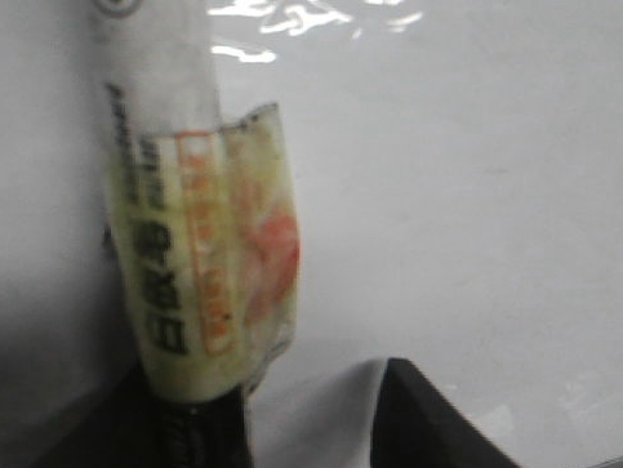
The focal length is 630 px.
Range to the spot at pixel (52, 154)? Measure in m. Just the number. 0.10
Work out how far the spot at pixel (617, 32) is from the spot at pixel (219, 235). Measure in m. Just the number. 0.08
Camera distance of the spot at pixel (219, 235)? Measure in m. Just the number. 0.08
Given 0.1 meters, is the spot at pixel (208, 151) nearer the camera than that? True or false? true
